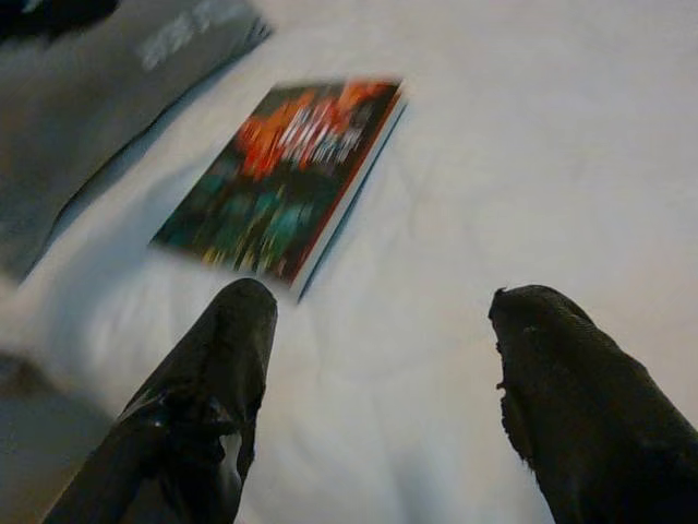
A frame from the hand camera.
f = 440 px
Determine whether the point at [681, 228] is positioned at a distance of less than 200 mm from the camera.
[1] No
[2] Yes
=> 1
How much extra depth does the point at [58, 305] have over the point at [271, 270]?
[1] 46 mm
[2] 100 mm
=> 2
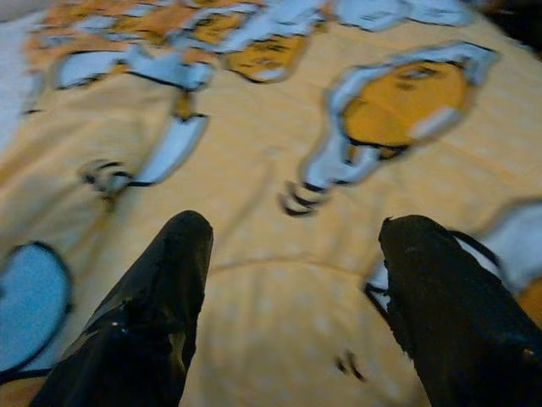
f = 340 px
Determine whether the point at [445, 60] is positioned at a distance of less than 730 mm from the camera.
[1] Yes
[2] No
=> 1
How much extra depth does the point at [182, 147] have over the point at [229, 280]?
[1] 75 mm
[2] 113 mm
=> 2
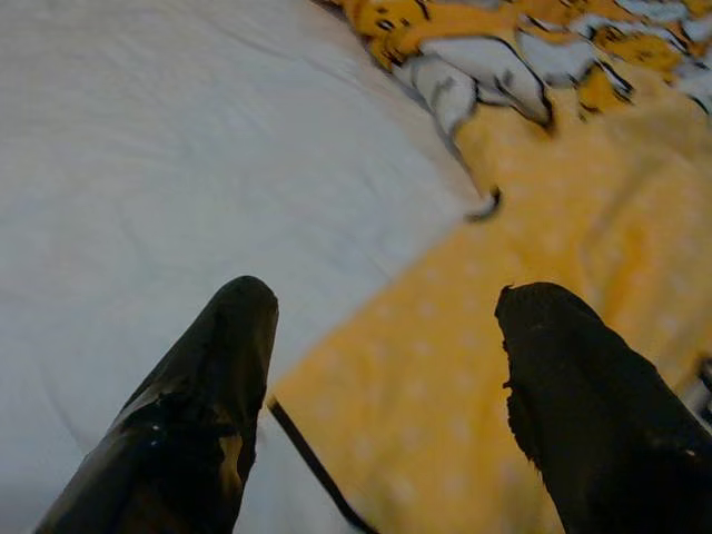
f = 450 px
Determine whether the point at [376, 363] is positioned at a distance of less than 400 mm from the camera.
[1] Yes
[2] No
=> 1
